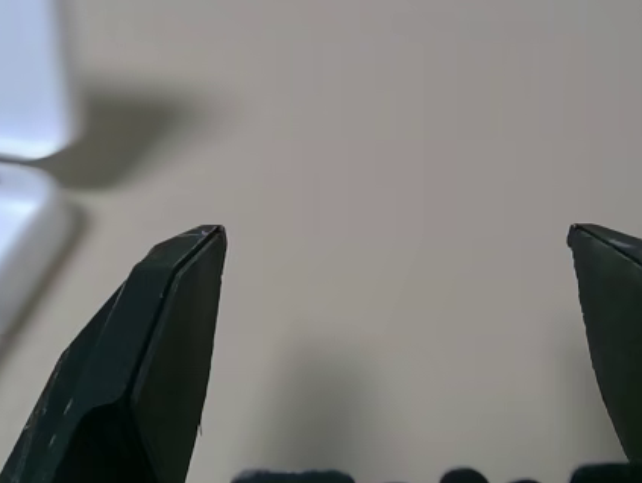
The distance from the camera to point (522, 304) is 7.2 inches.
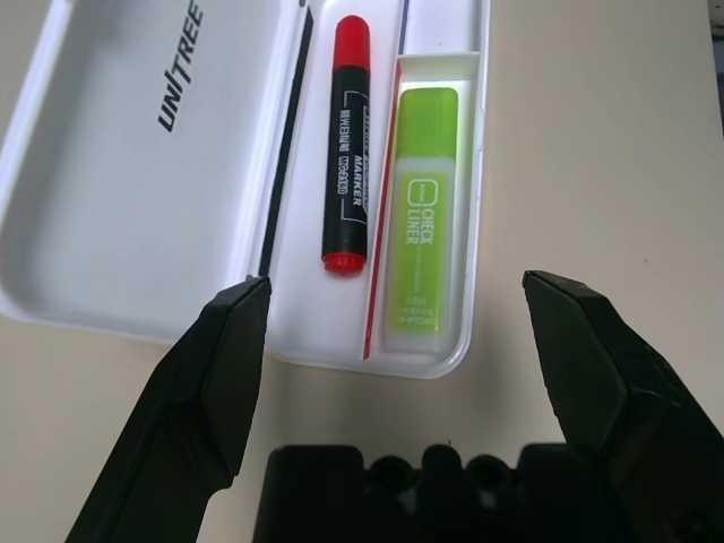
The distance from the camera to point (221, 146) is 6.9 inches.
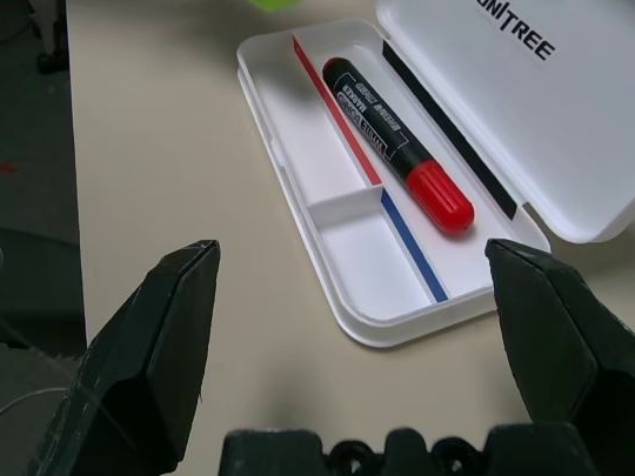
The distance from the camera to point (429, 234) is 7.6 inches.
